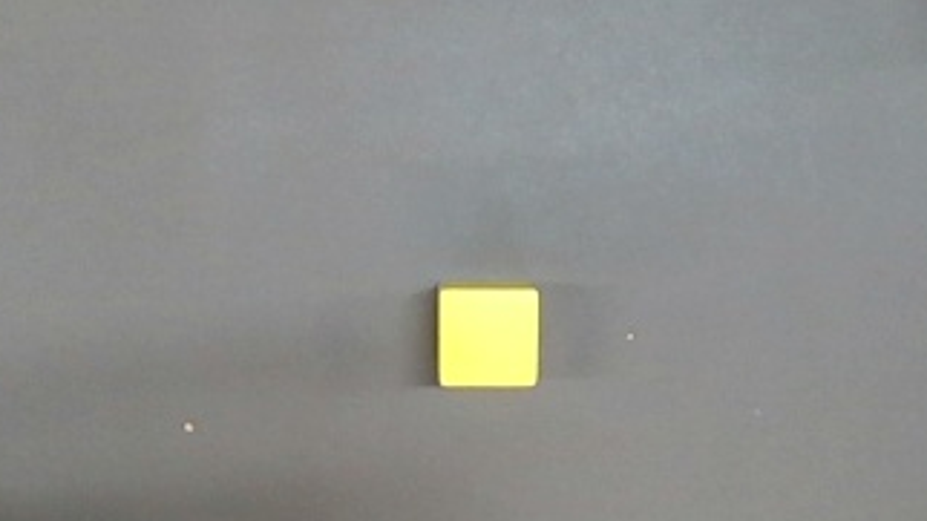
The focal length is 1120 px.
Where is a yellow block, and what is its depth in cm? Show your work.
Pixel: (485, 318)
Edges: (489, 286), (489, 387)
Apparent span = 387 - 286 = 101 px
Real span ≈ 5.2 cm
Depth = focal length · real span / apparent span = 1120 · 5.2 / 101 = 57.7 cm
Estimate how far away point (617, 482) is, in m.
0.616
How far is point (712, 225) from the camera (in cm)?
59.7
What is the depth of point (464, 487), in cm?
61.7
